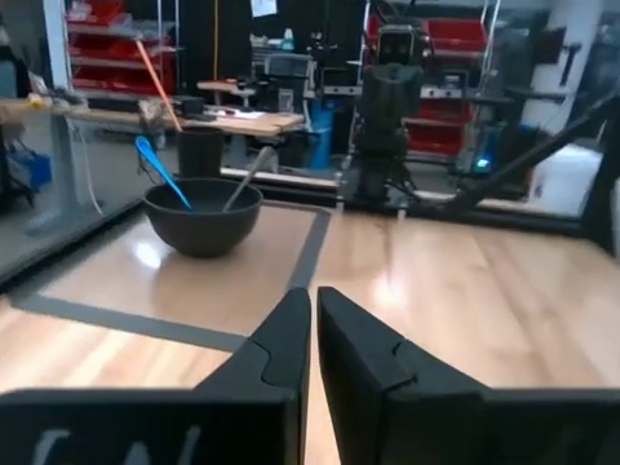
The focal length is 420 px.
Looking at pixel <605, 25> and pixel <159, 113>, what sits nearer the lens is pixel <159, 113>.
Between pixel <598, 351> and pixel <113, 21>, the greater distance from the camera belongs to pixel <113, 21>.
The extra depth of pixel <278, 203> over pixel <176, 203> is 0.21 m.
The z-distance from the camera to pixel <235, 36> is 4.24 m.
A straight line from pixel <176, 203> to pixel <159, 113> would be 1.73 m long.
